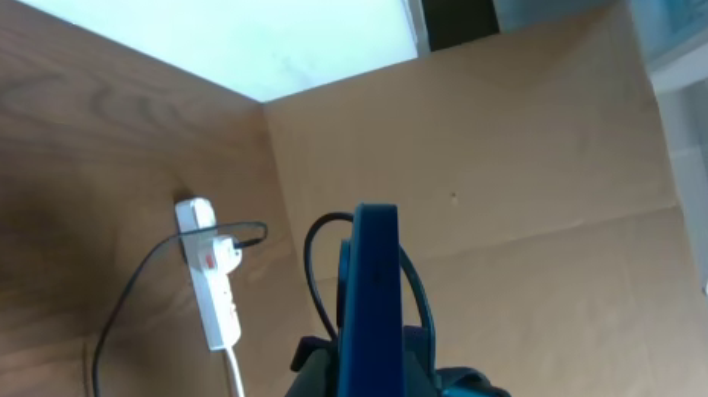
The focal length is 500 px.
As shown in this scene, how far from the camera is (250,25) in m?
0.665

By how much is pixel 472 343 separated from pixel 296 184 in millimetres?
503

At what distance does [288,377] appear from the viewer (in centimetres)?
90.4

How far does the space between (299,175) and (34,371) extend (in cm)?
72.0

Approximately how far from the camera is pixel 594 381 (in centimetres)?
96.1

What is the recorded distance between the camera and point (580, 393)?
96.9 cm

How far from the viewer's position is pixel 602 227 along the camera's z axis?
0.940 m

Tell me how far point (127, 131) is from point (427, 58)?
0.617 meters

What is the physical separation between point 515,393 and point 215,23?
2.894 feet

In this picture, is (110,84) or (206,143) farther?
(206,143)

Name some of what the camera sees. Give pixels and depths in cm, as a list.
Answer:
- socket (215, 292): 67.0 cm

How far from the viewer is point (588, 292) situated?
37.59 inches

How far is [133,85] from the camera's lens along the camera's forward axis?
25.44 inches

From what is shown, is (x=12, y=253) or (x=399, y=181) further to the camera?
(x=399, y=181)

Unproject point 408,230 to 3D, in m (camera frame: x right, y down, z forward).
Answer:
(0.116, 0.067, 1.036)

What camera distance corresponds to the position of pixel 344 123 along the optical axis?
105.6 cm

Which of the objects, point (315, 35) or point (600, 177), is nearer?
point (315, 35)

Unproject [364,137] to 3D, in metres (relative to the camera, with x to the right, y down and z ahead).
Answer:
(0.024, -0.128, 1.046)
